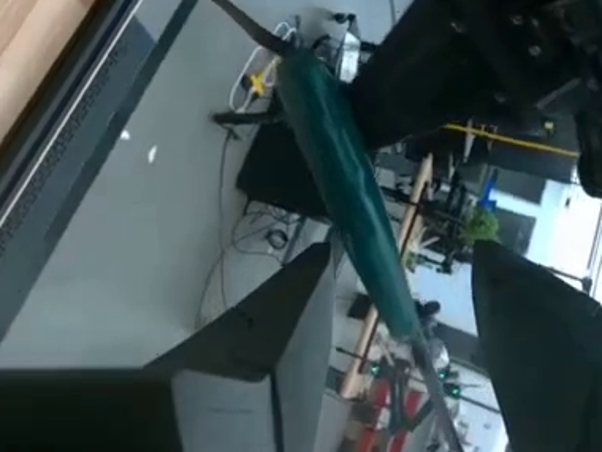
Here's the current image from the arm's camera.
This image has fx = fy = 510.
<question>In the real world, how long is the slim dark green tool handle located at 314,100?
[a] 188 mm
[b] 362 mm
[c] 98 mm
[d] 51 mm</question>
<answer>c</answer>
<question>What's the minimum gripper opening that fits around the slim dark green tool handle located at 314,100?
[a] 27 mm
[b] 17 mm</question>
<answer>b</answer>
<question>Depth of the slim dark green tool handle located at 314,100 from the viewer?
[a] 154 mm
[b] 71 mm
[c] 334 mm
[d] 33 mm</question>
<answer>a</answer>
